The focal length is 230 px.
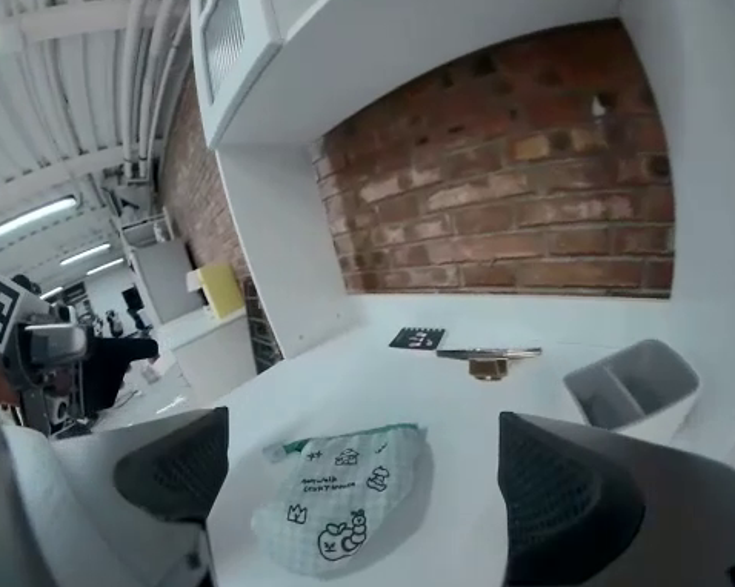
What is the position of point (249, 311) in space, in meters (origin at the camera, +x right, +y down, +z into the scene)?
(-0.622, 0.091, 1.139)

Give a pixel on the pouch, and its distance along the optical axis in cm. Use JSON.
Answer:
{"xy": [339, 494], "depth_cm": 16.0}

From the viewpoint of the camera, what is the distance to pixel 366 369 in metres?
0.41

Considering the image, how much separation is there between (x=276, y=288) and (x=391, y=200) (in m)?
0.34

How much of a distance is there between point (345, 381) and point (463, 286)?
0.33 m

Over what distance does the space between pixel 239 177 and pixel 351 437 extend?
0.53 m

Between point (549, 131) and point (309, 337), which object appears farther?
point (309, 337)

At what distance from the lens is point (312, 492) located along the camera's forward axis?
6.35 inches

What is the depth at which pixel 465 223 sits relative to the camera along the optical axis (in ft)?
1.50

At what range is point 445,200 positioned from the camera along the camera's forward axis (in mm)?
464

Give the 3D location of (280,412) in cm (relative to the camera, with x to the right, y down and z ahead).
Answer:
(-14.4, 19.8, 34.2)

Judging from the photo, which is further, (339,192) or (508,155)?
(339,192)

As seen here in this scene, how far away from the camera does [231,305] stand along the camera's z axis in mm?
1325

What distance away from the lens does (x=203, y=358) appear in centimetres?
105.5

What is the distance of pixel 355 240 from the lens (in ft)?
2.18

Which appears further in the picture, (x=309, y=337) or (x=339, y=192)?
(x=339, y=192)

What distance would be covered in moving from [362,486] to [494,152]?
53.5 cm

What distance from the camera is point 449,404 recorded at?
11.11 inches
